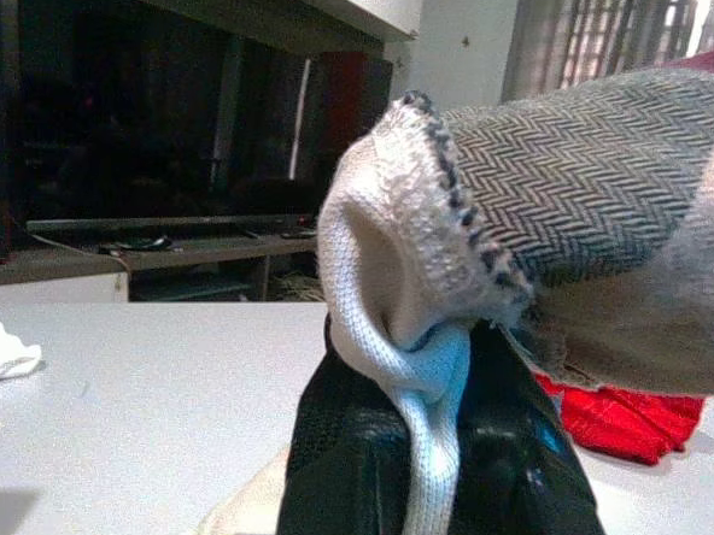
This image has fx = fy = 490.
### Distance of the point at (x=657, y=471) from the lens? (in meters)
0.449m

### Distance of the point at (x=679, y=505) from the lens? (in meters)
0.406m

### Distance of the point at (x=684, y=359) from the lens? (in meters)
0.059m

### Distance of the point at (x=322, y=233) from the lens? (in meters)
0.062m

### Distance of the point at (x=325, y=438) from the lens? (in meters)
0.060m

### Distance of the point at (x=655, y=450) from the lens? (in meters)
0.455m

